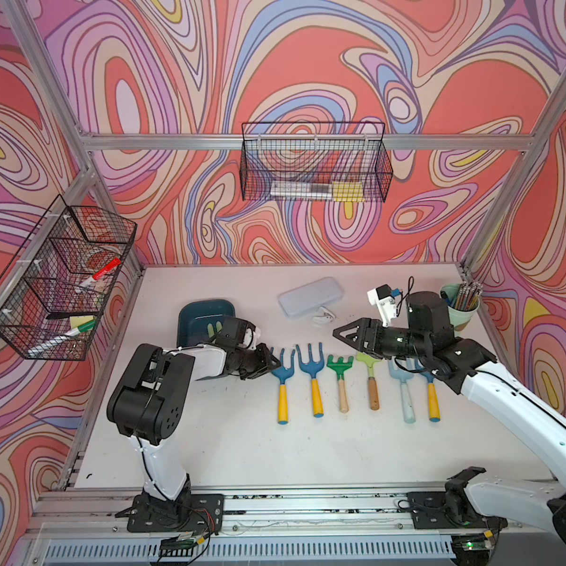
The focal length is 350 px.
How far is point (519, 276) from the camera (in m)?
0.998
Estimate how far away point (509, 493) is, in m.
0.554
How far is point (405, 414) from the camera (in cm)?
88.4
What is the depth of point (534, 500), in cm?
50.9
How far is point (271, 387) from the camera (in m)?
0.945
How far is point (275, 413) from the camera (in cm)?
88.8
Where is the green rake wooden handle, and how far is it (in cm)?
(340, 367), 97.2 cm
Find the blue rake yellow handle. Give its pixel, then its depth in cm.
(312, 368), 97.4 cm
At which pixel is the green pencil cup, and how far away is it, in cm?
(450, 288), 98.7 cm
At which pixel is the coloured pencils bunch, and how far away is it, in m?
(468, 291), 0.916 m
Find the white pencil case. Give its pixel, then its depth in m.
(311, 295), 1.121 m
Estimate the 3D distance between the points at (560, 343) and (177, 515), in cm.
95.1
